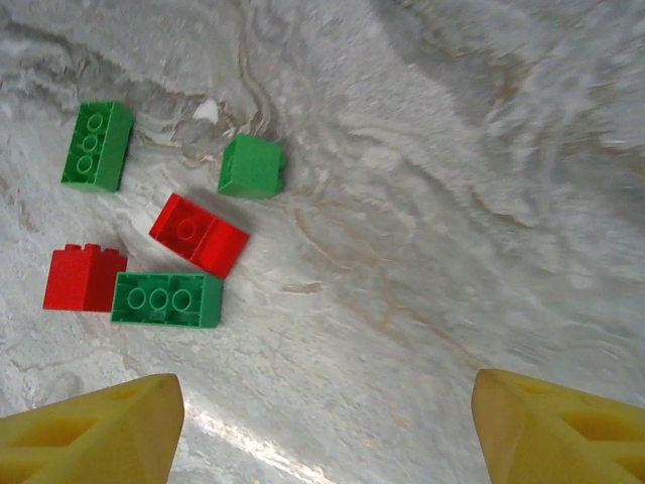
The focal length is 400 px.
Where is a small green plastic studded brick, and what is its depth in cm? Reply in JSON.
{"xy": [254, 161], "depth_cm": 23.7}
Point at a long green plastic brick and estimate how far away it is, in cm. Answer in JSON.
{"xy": [104, 123], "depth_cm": 28.0}
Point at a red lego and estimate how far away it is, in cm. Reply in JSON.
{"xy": [82, 279], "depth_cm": 24.3}
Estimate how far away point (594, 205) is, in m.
0.205
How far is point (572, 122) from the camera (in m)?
0.217
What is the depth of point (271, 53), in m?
0.280
